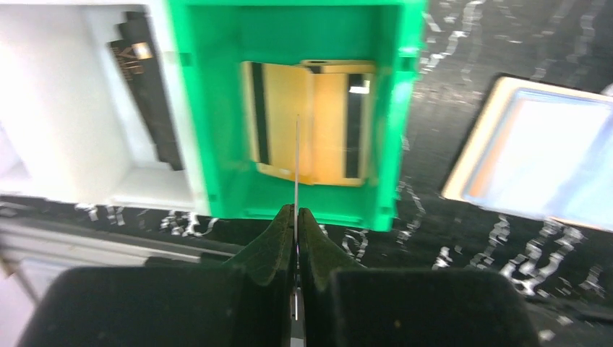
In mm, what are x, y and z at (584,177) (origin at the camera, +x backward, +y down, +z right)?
(-236, 1, 217)

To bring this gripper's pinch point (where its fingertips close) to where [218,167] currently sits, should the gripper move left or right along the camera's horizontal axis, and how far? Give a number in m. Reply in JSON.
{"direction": "left", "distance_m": 0.051}

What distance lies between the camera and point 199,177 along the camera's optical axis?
0.660 ft

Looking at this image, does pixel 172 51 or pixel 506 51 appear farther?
pixel 506 51

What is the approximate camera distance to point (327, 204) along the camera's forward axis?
0.254 metres

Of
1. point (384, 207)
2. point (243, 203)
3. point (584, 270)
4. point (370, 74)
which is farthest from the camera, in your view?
point (584, 270)

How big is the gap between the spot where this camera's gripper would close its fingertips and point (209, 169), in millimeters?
76

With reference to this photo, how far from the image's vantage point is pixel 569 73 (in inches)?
8.18

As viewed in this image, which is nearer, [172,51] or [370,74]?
[172,51]

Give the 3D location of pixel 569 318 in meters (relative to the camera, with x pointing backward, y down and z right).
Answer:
(-0.333, 0.153, 0.289)

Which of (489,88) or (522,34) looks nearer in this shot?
(522,34)

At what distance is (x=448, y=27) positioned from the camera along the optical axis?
0.669 ft

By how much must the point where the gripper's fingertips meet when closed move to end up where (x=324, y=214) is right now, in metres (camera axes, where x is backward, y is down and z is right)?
(-0.105, 0.013, 0.021)

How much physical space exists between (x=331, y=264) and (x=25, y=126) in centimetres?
23.2

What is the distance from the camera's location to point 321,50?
220mm

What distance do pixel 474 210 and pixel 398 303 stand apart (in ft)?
0.933

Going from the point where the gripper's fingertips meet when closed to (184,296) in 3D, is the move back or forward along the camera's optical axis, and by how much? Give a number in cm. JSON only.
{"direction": "back", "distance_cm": 11.8}

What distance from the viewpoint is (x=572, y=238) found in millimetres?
276

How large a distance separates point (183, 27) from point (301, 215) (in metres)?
0.108

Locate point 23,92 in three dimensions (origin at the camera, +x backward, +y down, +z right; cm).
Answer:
(-19.6, -5.4, -17.6)

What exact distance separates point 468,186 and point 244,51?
0.685 feet

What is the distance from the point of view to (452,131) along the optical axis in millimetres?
241

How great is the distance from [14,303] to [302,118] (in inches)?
20.81

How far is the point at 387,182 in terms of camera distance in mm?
182

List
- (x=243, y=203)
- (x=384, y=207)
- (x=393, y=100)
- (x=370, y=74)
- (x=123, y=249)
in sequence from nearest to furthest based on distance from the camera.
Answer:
1. (x=393, y=100)
2. (x=384, y=207)
3. (x=370, y=74)
4. (x=243, y=203)
5. (x=123, y=249)

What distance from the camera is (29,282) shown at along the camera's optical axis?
0.454m

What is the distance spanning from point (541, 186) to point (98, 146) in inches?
14.09
